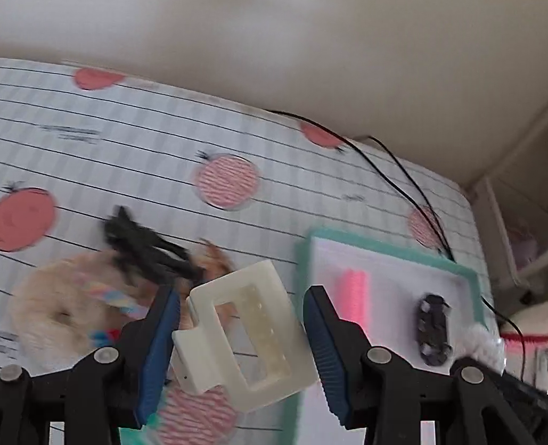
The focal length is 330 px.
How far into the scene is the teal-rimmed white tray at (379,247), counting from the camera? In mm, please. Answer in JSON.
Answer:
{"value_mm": 315}
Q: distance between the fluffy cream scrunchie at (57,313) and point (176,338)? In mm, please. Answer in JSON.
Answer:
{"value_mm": 144}
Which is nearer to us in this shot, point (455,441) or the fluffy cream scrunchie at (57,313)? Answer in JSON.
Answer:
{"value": "point (455,441)"}
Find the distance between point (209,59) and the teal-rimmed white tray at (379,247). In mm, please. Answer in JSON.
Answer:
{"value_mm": 314}
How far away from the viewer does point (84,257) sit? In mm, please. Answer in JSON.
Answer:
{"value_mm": 196}
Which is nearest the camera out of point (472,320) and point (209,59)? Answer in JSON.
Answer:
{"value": "point (472,320)"}
